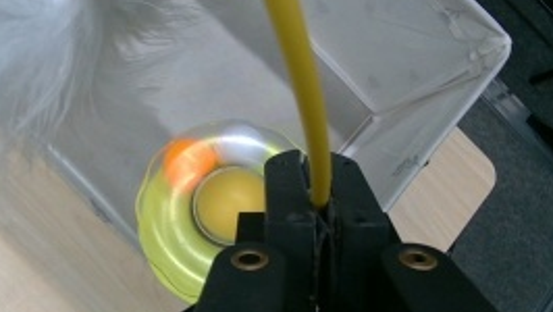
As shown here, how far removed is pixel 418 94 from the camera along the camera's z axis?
0.425m

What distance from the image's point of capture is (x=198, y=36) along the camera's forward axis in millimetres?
470

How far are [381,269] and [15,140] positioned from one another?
425 millimetres

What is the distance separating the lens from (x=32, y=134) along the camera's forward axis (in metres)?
0.414

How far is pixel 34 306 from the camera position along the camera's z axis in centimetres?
39.0

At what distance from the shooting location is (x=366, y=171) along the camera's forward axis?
380 millimetres

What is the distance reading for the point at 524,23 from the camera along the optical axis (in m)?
1.388

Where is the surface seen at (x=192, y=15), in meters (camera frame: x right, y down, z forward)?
(-0.088, -0.147, 0.473)

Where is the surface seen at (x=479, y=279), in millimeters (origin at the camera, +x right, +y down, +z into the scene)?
(545, 333, 1220)

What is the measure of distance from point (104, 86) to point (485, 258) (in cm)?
113.8

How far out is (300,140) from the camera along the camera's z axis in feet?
1.566

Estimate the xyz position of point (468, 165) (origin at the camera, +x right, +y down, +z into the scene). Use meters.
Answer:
(0.222, 0.011, 0.525)

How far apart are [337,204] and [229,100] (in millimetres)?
387

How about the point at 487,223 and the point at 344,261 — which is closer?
the point at 344,261

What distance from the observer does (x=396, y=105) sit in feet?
1.519

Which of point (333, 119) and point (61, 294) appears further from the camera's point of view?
point (333, 119)

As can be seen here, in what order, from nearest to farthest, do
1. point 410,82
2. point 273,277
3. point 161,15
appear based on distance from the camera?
point 273,277 → point 410,82 → point 161,15

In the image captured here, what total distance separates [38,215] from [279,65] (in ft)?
0.914

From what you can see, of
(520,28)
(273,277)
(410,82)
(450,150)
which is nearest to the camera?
(273,277)

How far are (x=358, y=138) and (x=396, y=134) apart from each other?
0.318 ft

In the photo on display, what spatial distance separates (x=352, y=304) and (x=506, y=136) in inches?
54.96

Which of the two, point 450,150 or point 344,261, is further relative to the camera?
point 450,150

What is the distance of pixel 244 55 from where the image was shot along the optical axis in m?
0.479
